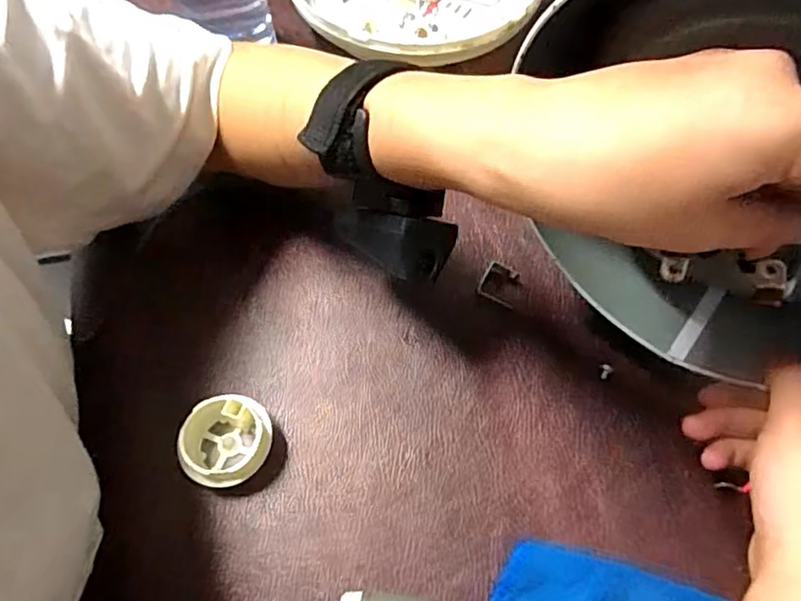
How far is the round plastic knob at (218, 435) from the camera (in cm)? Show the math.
Endpoints: (176, 440), (273, 440)
Physical size ≈ 5.1 cm
Apparent size = 273 - 176 = 97 px
Focal length ≈ 600 px
Distance from the camera = focal length * physical size / apparent size = 600 * 5.1 / 97 = 31.5 cm
